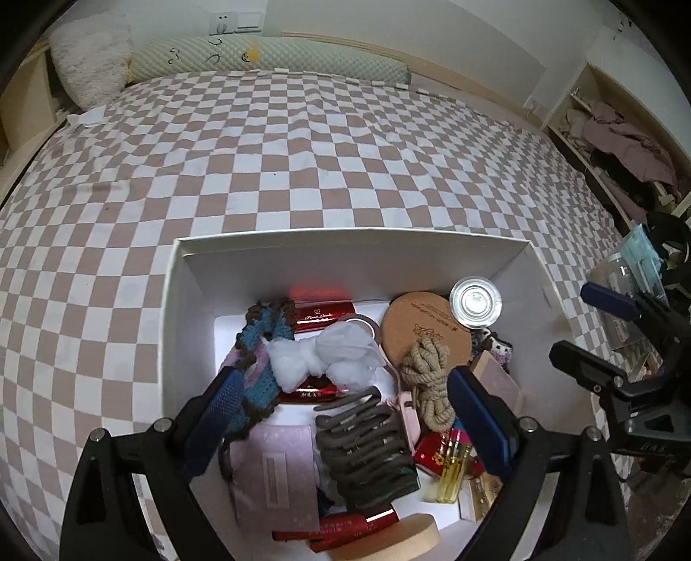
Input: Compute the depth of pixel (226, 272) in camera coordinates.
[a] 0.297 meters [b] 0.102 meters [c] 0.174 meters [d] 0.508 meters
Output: c
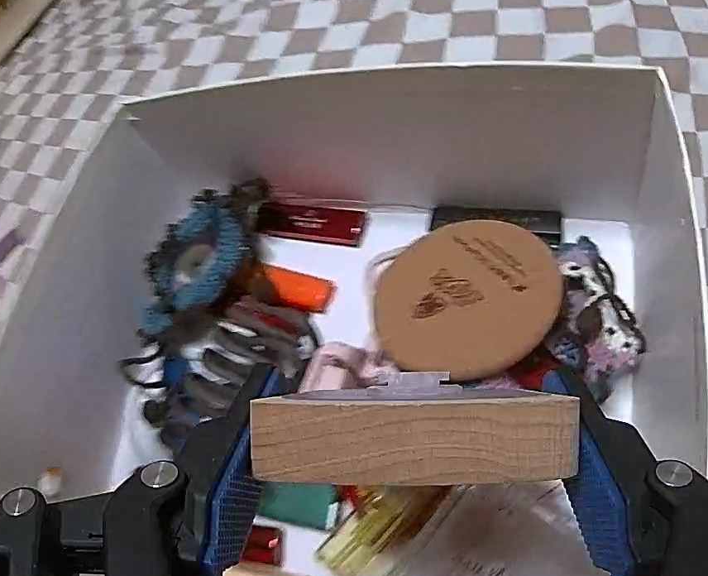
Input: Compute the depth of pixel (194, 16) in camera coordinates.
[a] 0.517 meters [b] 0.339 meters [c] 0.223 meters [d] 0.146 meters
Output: a
